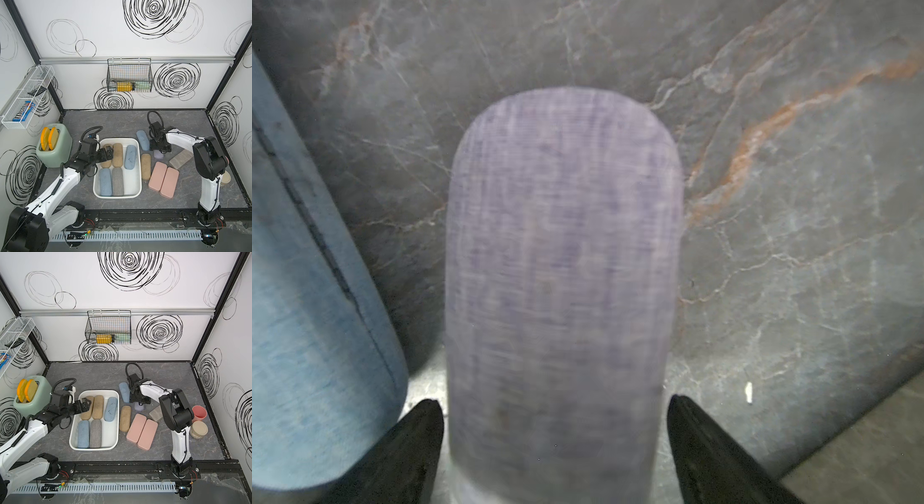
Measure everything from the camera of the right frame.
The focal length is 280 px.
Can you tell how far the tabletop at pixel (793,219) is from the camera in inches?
4.5 in

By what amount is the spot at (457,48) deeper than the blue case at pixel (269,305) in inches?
1.0 in

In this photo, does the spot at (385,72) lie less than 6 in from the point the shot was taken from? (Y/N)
Y

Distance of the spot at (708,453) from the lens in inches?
3.1 in

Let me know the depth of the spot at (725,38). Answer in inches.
4.0 in

